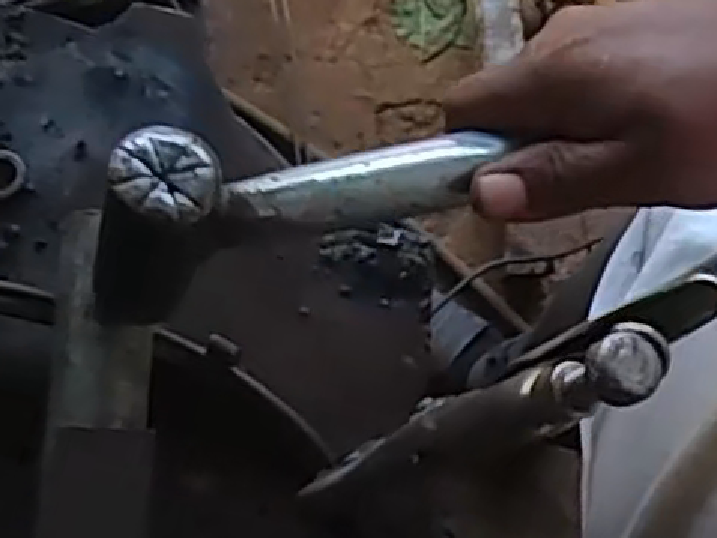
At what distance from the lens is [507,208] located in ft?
1.07

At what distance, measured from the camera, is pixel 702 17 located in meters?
0.32

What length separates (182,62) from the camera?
400 millimetres

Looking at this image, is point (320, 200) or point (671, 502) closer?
point (671, 502)

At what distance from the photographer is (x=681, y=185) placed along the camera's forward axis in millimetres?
321

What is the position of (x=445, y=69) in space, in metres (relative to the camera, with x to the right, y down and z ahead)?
(0.107, -0.244, 1.280)

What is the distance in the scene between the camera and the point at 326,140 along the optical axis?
49.44 inches

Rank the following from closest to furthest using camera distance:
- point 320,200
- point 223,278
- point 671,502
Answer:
1. point 671,502
2. point 320,200
3. point 223,278

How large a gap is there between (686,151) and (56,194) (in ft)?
0.73

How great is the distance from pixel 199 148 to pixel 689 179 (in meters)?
0.15

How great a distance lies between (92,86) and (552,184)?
181 mm

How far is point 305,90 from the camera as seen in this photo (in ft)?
4.15

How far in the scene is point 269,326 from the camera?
37.9cm

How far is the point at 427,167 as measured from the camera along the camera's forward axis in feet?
1.07

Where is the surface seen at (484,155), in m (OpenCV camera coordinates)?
(0.040, -0.036, 0.334)

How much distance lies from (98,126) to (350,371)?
0.435ft

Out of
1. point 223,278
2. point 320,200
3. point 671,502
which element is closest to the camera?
point 671,502

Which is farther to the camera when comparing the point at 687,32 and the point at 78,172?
the point at 78,172

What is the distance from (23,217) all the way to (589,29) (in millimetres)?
213

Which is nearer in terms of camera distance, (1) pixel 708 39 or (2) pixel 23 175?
(1) pixel 708 39

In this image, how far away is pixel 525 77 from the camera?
32.9 cm

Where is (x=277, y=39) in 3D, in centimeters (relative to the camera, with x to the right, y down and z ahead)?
(-10.0, -28.0, 127.3)
